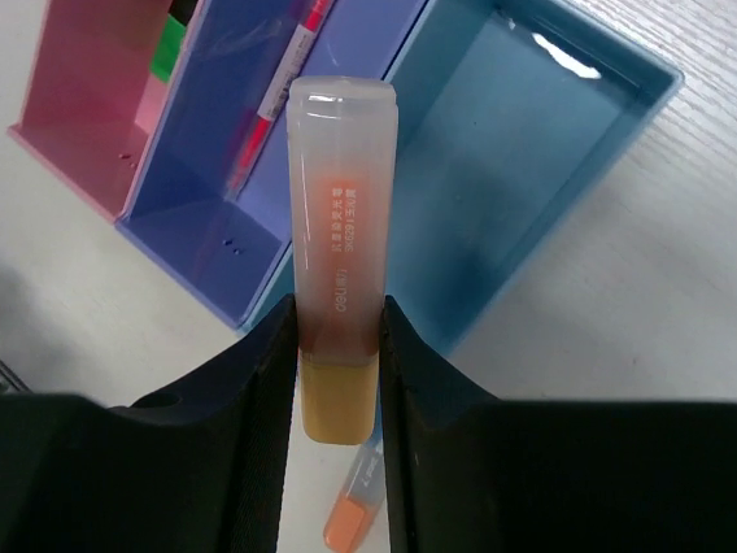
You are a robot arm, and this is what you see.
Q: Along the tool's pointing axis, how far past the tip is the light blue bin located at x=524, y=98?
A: Close to 10.4 centimetres.
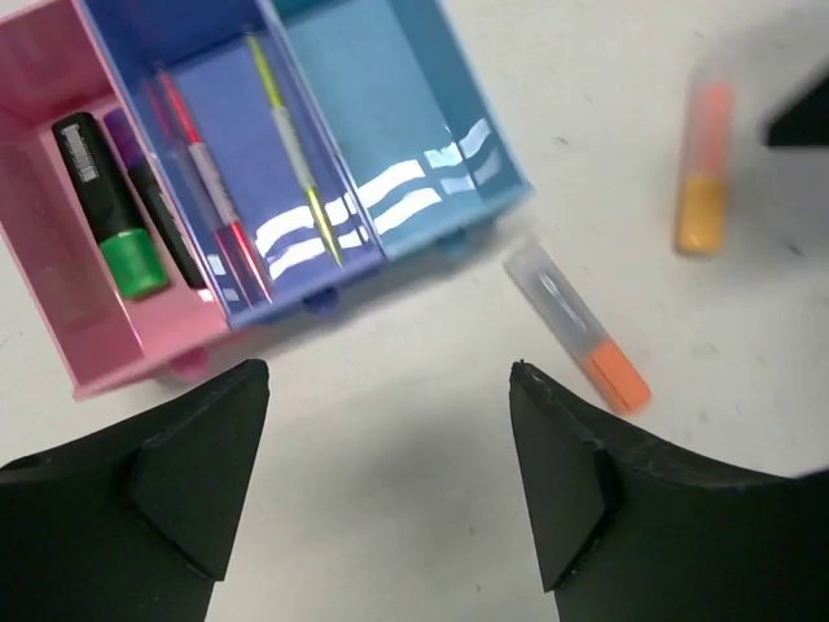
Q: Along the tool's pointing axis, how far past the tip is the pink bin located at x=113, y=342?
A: Close to 7.1 centimetres.
